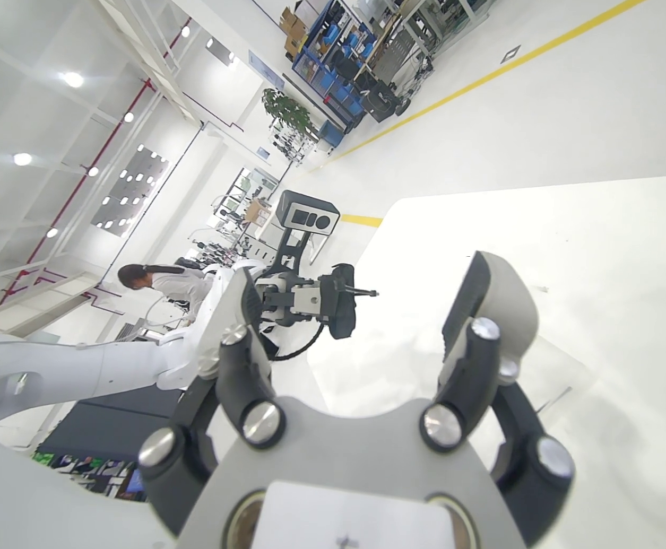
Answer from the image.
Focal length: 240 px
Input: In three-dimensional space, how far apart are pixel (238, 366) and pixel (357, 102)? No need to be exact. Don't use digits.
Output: five hundred twenty-three centimetres
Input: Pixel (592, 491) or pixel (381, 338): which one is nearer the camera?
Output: pixel (592, 491)
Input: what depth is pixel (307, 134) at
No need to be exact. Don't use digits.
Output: five hundred twenty-four centimetres
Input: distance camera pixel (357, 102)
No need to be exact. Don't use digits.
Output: four hundred fourteen centimetres
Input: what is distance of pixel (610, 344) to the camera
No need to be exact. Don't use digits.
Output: twenty-three centimetres
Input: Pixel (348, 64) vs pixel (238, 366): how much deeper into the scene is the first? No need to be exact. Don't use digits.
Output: three hundred forty-seven centimetres
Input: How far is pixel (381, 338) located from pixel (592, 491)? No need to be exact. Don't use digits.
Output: thirty-five centimetres
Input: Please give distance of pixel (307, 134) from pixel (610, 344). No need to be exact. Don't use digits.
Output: six hundred six centimetres
